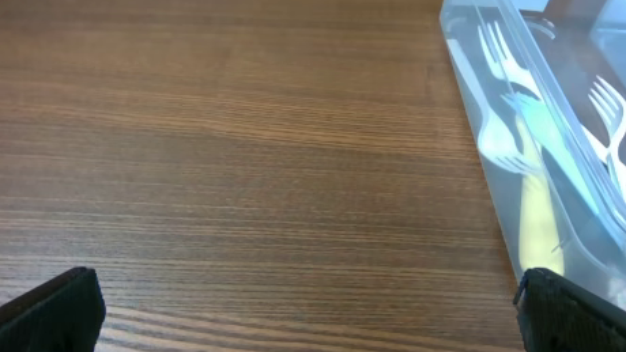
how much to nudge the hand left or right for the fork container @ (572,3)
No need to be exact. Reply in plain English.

Probably 24cm right.

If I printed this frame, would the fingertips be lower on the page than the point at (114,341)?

No.

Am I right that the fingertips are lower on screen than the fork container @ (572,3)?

Yes.

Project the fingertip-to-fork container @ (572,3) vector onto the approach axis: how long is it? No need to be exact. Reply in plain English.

Close to 35cm.

